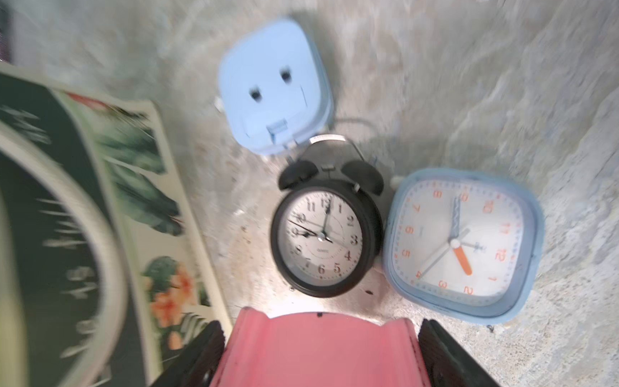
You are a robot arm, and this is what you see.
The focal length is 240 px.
(1) Pixel (316, 96) and pixel (276, 357): which of them is farther from the lens?
Solution: Depth comparison of pixel (316, 96) and pixel (276, 357): the farther is pixel (316, 96).
(2) How far back from the lens is pixel (500, 66)? [millimetres] A rough figure will do.
Solution: The picture puts pixel (500, 66) at a depth of 180 mm.
(3) How far off is pixel (444, 132) from pixel (500, 66)? [millimetres] A rough figure will do.
Solution: Measured point to point, pixel (500, 66) and pixel (444, 132) are 59 mm apart.
(4) Does the gap between the lens and pixel (486, 194) exceed 71 mm? (Y/N)
Solution: Y.
(5) How long would a straight line from pixel (316, 96) to pixel (134, 178) be? [millimetres] A rough figure will do.
Solution: The estimated distance from pixel (134, 178) to pixel (316, 96) is 178 mm.
(6) Tell me if pixel (186, 24) is beyond 100 mm from the camera. (Y/N)
Solution: Y.
